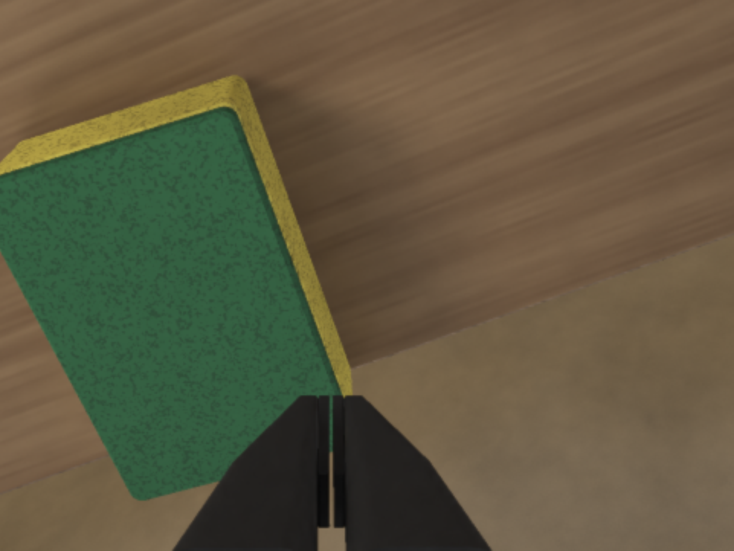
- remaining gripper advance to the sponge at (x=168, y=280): 39 millimetres
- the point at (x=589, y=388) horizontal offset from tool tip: 154 millimetres right
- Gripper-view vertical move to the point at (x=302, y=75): Up
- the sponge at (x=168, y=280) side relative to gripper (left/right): Left
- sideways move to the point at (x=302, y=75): 8 millimetres left
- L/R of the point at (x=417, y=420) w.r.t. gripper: Right
